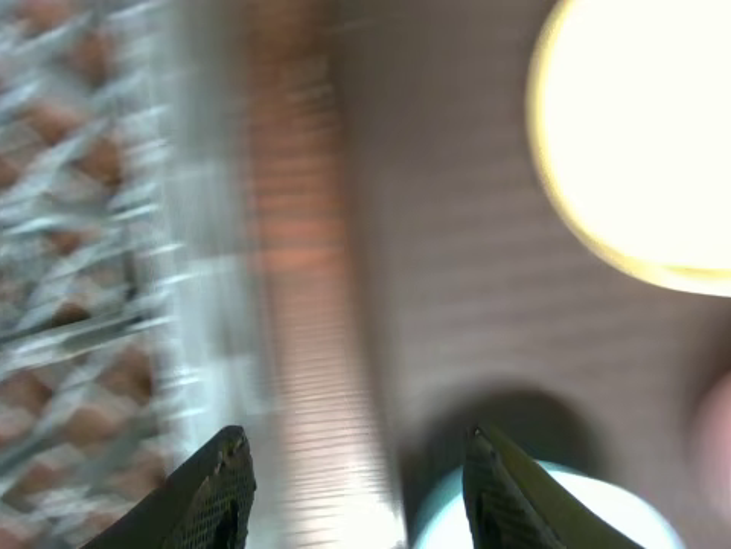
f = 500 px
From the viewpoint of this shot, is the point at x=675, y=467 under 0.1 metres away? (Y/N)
N
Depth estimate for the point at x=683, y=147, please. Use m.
roughly 0.268 metres
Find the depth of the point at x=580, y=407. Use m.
roughly 0.270 metres
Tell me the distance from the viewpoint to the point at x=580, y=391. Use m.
roughly 0.270 metres
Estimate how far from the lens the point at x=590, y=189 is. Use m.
roughly 0.264 metres
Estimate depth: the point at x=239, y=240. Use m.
roughly 0.253 metres
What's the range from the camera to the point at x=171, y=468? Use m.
roughly 0.254 metres
